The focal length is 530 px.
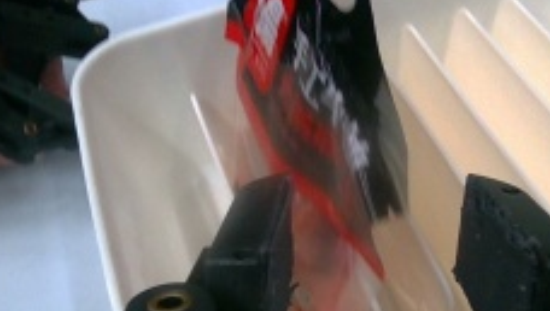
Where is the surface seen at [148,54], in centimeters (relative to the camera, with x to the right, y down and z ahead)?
(-4.8, -3.9, 21.2)

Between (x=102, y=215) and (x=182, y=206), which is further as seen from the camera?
(x=182, y=206)

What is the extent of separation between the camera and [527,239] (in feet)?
0.250

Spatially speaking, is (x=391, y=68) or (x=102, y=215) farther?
(x=391, y=68)

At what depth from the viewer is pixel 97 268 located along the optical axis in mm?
250

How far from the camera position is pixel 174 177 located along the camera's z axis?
0.843 feet

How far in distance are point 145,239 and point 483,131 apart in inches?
5.59

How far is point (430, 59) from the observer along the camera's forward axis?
231 millimetres

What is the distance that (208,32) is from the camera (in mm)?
215

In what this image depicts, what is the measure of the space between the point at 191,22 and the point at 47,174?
13.3cm

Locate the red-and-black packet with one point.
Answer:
[322, 75]

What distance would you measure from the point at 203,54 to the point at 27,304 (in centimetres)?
13.9

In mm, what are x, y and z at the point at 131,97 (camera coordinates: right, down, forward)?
(-57, -23, 219)

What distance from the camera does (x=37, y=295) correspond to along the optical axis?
24.6 cm

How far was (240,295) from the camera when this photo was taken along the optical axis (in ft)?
0.245

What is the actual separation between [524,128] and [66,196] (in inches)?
8.82

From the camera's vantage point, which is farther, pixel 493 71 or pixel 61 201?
pixel 61 201

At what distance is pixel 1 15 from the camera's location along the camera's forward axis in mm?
255
